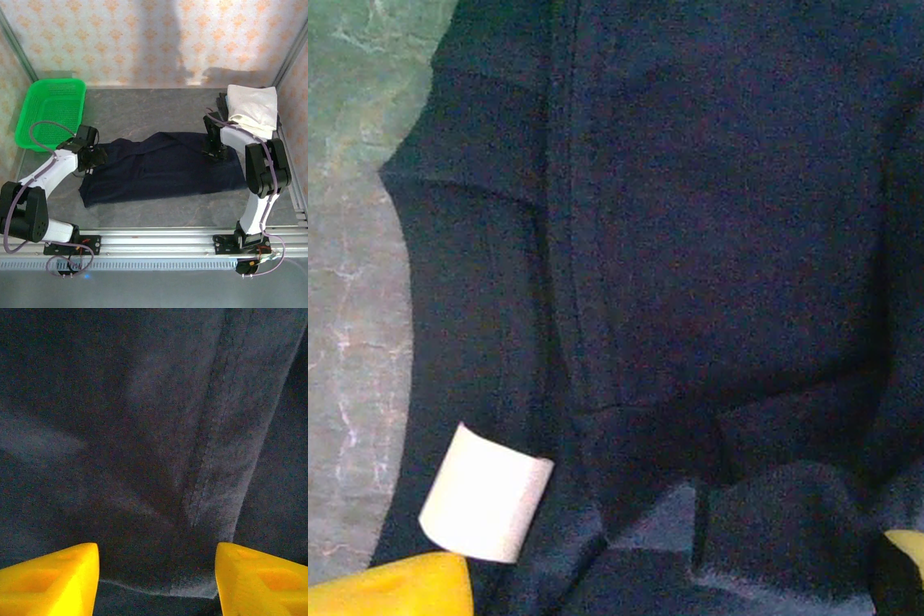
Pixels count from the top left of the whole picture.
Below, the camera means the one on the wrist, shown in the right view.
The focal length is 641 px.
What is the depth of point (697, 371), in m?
0.140
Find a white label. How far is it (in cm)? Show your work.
Location: (487, 493)
Opposite edges: (435, 479), (531, 519)
Span in pixels = √((531 − 435)² + (519 − 479)²) = 104 px
Physical span ≈ 2.3 cm
Depth = focal length × physical span / span in pixels = 641 × 2.3 / 104 = 14.2 cm
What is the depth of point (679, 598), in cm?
13.6
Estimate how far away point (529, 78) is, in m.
0.129
